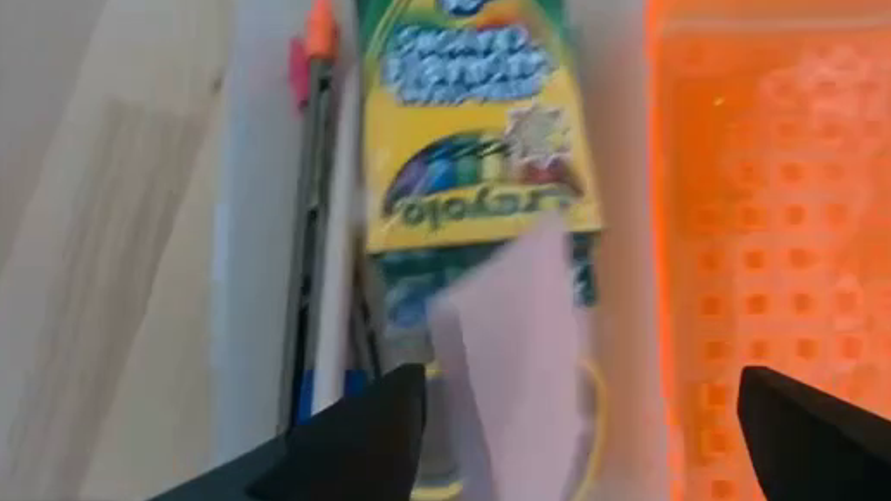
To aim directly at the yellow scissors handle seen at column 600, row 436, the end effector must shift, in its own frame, down.
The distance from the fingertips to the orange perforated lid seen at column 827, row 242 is 16.5 centimeters.
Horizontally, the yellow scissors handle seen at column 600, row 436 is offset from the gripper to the right.
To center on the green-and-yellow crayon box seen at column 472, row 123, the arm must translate left.
